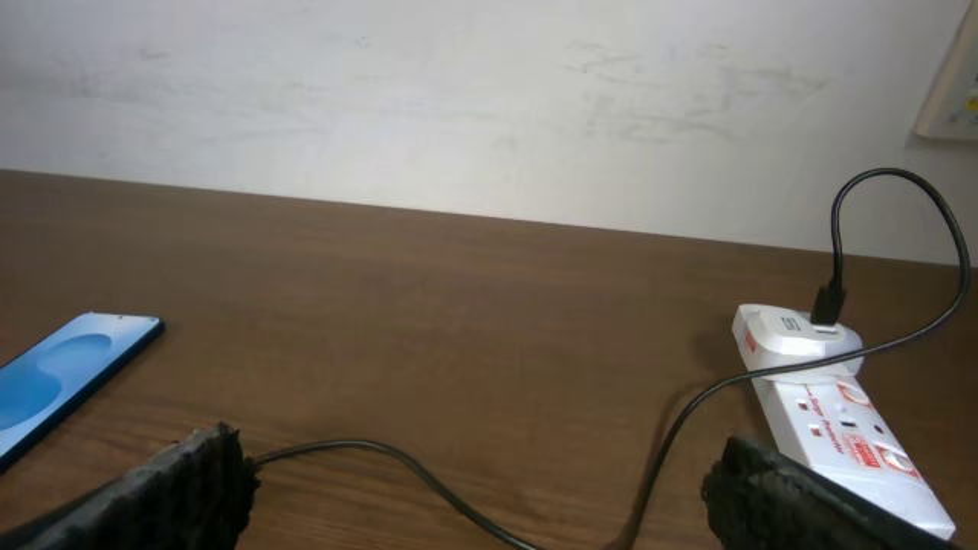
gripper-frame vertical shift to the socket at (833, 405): Down 14 cm
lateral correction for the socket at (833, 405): Right
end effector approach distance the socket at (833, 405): 18 cm
